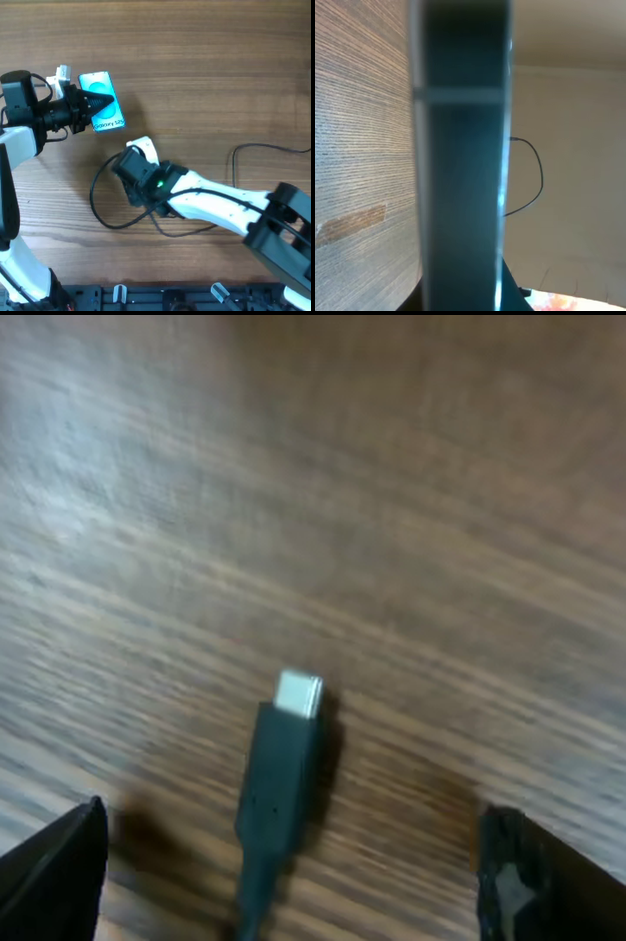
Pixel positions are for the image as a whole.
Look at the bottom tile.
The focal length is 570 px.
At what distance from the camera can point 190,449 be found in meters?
0.099

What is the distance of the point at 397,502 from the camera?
99 mm

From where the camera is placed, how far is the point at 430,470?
0.099m

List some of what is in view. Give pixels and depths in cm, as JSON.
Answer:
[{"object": "charger", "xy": [273, 783], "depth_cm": 9.4}]

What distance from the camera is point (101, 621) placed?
0.098 meters

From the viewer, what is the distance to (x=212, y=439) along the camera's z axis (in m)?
0.099

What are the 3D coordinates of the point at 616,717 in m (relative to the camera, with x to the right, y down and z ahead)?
(0.053, 0.016, 0.099)

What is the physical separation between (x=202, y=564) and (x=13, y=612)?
35mm

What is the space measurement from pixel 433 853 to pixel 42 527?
0.090 m

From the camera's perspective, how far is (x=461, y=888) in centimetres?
9.9

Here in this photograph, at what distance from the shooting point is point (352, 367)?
0.324 feet

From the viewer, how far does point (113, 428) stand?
0.098 m

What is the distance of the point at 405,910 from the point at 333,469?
0.079 metres

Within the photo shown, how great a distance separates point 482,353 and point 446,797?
0.078 m

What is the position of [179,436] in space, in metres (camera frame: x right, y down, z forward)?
(-0.024, -0.034, 0.099)
